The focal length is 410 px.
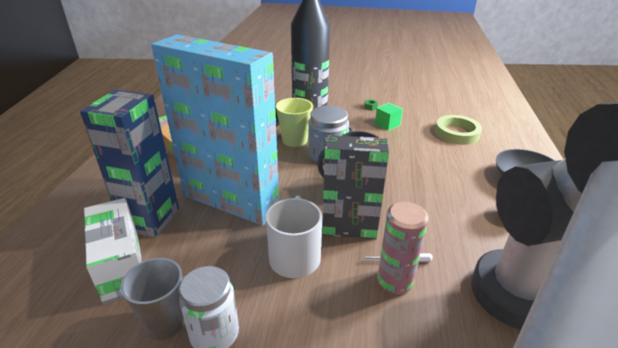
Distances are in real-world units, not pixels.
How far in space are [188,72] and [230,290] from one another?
1.049 ft

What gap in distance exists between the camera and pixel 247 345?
0.523 metres

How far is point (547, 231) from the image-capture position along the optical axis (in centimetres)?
44.4

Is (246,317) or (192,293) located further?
(246,317)

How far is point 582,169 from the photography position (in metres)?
0.391

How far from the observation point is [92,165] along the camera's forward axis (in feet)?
2.803

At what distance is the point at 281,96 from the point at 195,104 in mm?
532

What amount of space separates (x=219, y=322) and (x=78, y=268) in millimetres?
289

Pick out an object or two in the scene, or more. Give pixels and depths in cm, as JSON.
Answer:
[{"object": "jar", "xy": [325, 126], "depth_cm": 81.2}, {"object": "box", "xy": [221, 123], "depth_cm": 62.4}, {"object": "mug", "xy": [294, 247], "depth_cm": 57.6}]

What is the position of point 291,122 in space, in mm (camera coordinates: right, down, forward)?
(-38, -110, 876)

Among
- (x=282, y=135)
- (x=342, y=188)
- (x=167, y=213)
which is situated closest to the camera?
(x=342, y=188)

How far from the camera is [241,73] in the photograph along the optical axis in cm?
55.6

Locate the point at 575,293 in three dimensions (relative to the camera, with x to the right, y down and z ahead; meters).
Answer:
(0.208, 0.093, 0.320)

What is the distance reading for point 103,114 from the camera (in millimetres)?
558

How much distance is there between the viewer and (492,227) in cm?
70.8

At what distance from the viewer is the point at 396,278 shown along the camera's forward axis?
56.8 cm

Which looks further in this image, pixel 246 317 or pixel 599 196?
pixel 246 317

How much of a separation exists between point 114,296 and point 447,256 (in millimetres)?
502
